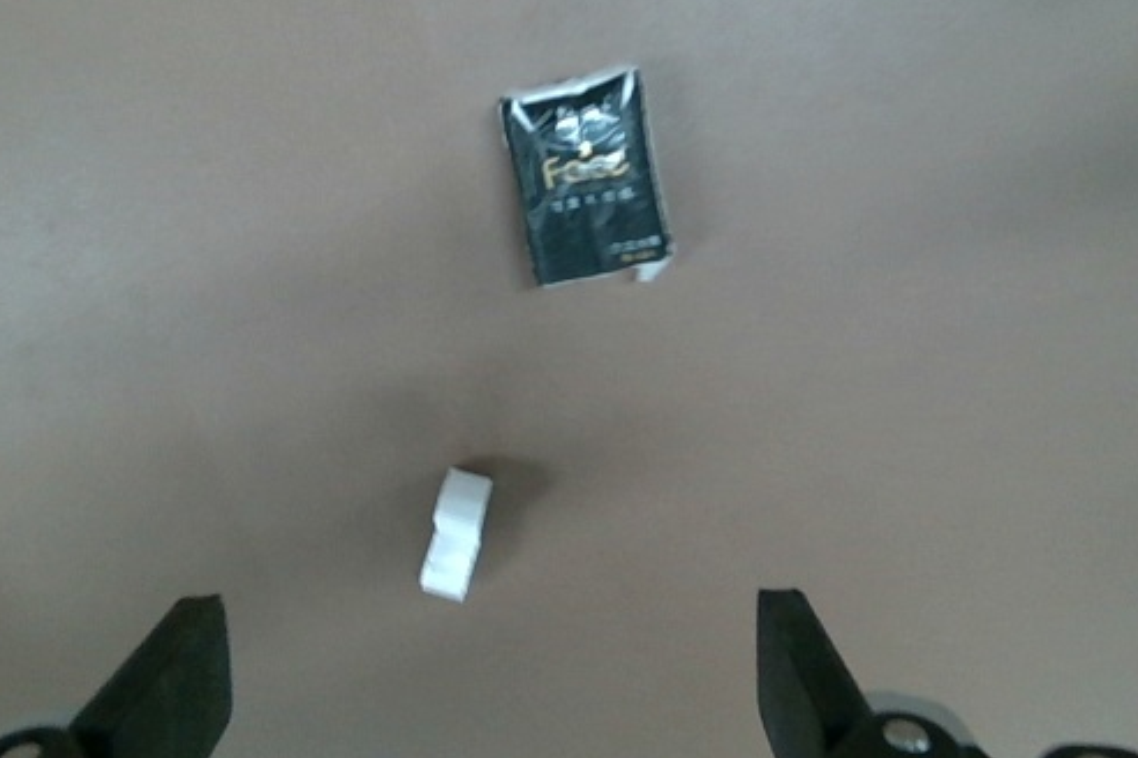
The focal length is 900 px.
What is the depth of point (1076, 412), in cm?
36.1
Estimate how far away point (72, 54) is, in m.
0.357
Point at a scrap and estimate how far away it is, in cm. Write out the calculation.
Pixel: (459, 534)
Edge pixels: (442, 597), (469, 472)
Span in pixels = sqrt((469 - 442)^2 + (597 - 472)^2) = 128 px
True span ≈ 5.1 cm
Distance = focal length * true span / span in pixels = 900 * 5.1 / 128 = 35.9 cm
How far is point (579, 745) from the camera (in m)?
0.405
